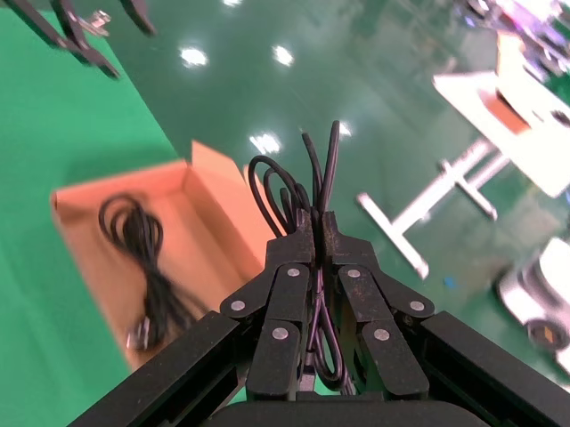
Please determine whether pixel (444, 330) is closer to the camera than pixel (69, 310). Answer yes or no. Yes
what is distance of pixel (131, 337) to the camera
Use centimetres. I'd estimate 40.8 cm.
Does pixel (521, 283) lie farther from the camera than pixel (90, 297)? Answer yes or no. Yes
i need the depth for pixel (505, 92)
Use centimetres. Depth: 128.6 cm.
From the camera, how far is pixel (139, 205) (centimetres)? The camera is 47.3 cm from pixel (139, 205).
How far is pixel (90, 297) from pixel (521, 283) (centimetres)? Around 161.8 cm, point to point.
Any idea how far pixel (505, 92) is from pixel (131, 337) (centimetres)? Around 136.7 cm, point to point.
